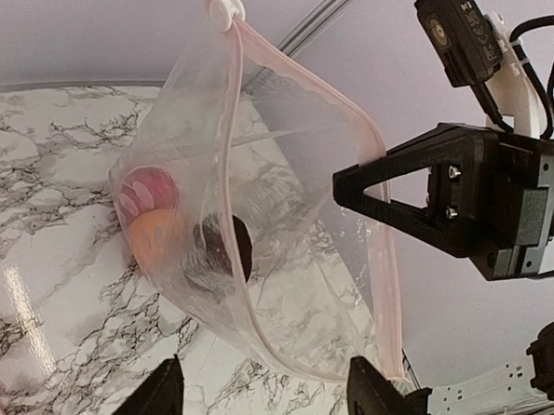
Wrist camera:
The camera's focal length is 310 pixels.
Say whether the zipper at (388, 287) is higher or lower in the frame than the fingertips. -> Higher
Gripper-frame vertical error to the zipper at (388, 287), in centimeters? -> Down 2.6cm
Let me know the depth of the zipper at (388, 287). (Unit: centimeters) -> 17.2cm
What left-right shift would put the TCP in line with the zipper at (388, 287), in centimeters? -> Right 7.4cm
